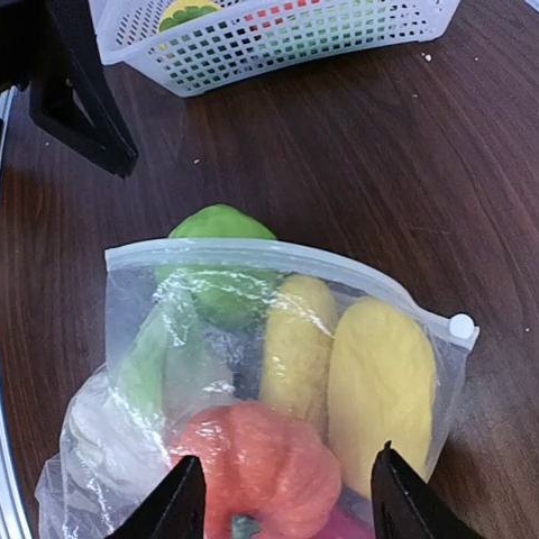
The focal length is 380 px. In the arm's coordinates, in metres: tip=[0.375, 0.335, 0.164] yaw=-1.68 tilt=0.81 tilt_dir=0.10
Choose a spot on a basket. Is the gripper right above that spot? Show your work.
Basket: pixel (239, 42)
Going straight down, the gripper lands at: (321, 446)
Error right in the picture ≈ -0.051 m
Error up in the picture ≈ 0.294 m
Picture right, in the arm's axes = (cos(yaw), sin(yaw)) = (cos(-1.68), sin(-1.68)) = (-0.109, -0.994)
Picture up, in the arm's axes = (-sin(yaw), cos(yaw)) = (0.994, -0.109)
Move = error right × picture right + error up × picture up = -0.051 × (-0.109, -0.994) + 0.294 × (0.994, -0.109) = (0.298, 0.019) m
Goal = tip + move = (0.375, 0.335) + (0.298, 0.019) = (0.673, 0.354) m
Length of the move = √(0.298² + 0.019²) = 0.299 m
Lined up (within 0.02 m)? 0.299 ≥ 0.02, so no
